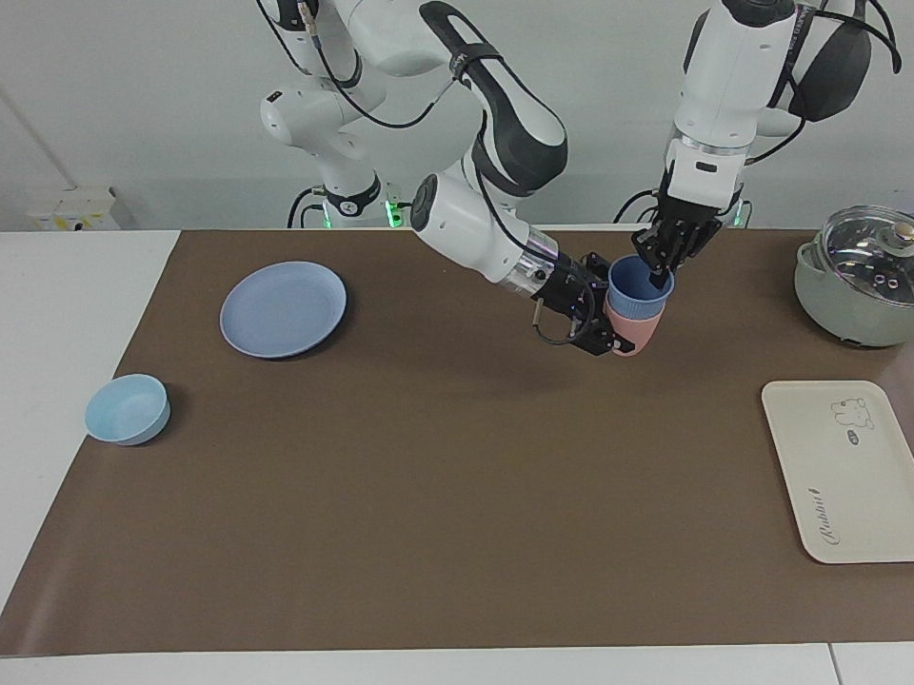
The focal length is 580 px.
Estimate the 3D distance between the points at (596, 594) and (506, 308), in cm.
53.6
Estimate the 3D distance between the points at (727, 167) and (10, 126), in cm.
204.3
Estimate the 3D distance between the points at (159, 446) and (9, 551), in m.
0.224
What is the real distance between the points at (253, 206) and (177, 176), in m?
0.227
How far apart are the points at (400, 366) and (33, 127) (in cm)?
151.2
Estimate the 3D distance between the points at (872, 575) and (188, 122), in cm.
197.4
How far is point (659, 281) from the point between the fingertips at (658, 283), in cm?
2.0
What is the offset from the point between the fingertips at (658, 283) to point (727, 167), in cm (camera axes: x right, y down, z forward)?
3.1, -9.9, -19.7
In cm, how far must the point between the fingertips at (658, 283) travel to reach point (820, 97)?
28.8
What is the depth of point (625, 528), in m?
0.880
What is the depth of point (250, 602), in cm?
80.9
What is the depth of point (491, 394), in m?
1.012
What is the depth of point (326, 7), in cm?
79.5
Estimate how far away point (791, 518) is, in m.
0.884
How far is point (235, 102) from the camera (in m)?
1.644
